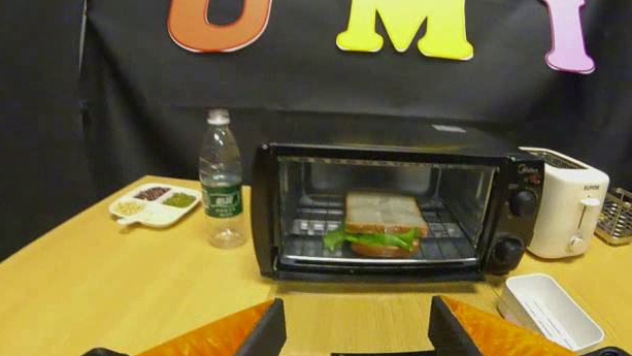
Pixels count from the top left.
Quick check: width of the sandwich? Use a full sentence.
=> The span of the sandwich from edge to edge is 0.100m.
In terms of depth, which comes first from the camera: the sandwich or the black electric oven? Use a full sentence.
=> The nearer to the camera, of the sandwich and the black electric oven, is the black electric oven.
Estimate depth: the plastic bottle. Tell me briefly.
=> The depth of the plastic bottle is 0.404m.
